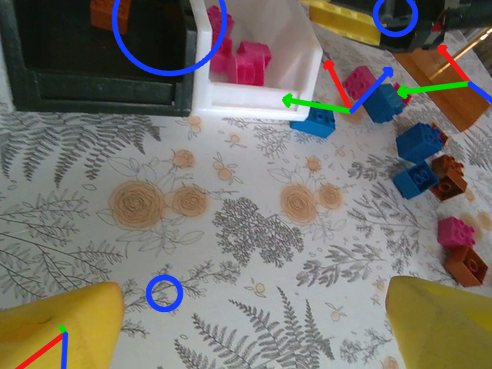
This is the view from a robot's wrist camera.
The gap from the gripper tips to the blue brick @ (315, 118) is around 26.0 cm.
